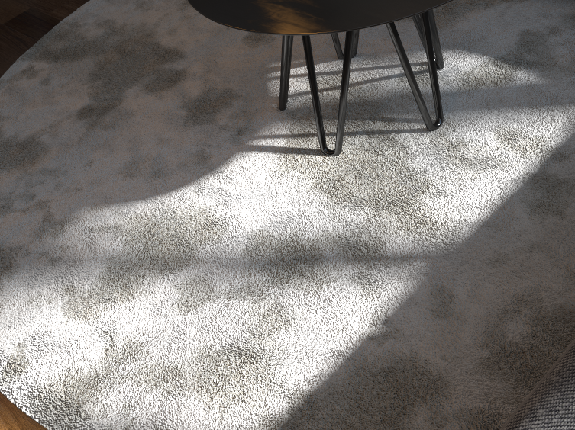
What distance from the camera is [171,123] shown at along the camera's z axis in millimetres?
2176

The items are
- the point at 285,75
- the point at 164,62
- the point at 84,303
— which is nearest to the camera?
the point at 84,303

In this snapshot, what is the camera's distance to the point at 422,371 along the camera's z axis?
4.44 feet

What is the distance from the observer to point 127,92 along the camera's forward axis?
2.37 metres

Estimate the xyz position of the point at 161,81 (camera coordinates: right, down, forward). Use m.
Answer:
(-0.43, -0.46, 2.38)

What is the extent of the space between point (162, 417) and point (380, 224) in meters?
0.70

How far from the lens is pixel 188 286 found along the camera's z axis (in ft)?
5.40

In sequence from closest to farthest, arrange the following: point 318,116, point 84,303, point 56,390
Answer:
1. point 56,390
2. point 84,303
3. point 318,116

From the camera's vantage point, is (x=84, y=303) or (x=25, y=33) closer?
(x=84, y=303)

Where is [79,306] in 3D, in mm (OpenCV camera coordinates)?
(-521, 227, 1669)

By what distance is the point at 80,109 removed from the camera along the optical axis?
7.71 feet

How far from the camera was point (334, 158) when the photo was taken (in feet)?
6.23

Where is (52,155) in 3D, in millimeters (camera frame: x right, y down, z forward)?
(-750, -186, 2183)

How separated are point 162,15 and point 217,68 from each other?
52 cm

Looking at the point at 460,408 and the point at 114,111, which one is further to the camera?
the point at 114,111

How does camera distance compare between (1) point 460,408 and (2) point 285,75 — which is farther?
(2) point 285,75

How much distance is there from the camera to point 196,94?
2275mm

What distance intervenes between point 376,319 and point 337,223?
326mm

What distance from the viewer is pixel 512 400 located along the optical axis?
1269 millimetres

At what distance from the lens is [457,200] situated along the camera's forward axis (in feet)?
5.54

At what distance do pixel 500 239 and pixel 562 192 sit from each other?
212 millimetres

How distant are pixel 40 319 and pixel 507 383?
1.11 metres

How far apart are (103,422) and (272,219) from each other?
2.18 feet
